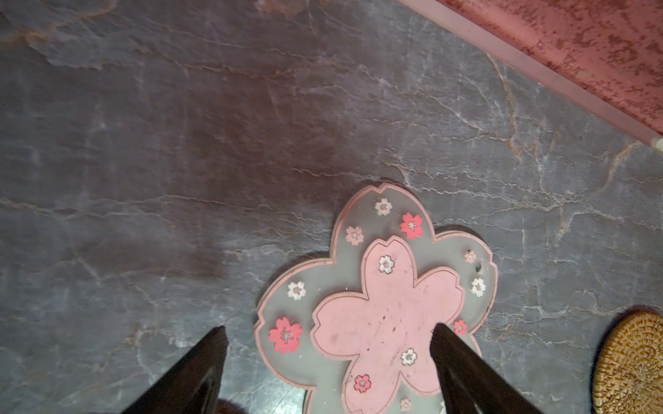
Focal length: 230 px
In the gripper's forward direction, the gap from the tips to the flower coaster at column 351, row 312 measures 1.3 inches.
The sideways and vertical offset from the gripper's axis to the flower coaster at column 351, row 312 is 0.5 inches right and 0.9 inches down.
